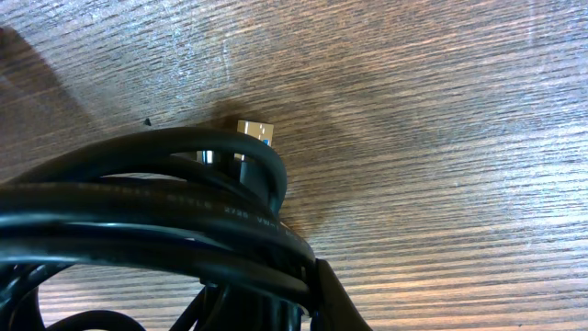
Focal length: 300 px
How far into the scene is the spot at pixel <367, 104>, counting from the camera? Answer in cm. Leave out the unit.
9.3

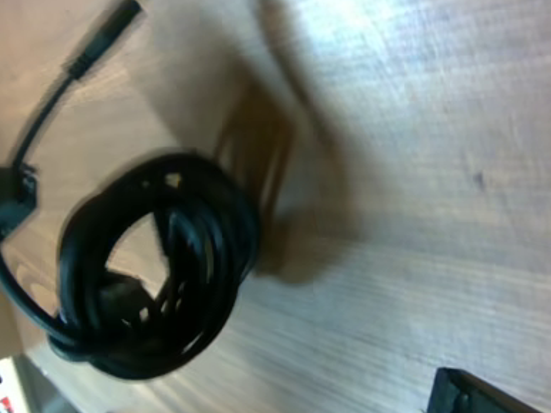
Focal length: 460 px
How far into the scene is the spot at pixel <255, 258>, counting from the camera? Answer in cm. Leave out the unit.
23.1

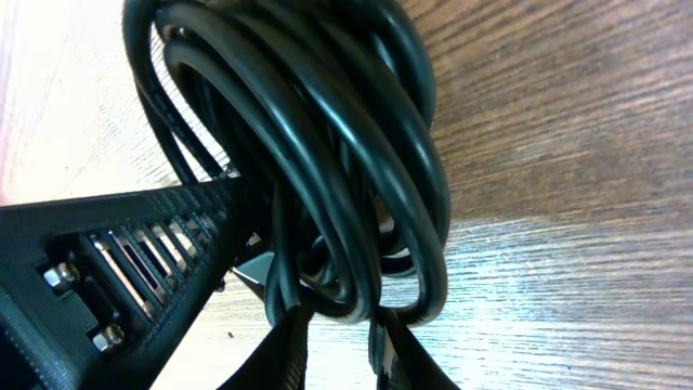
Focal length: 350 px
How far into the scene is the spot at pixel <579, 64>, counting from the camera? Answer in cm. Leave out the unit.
7.7

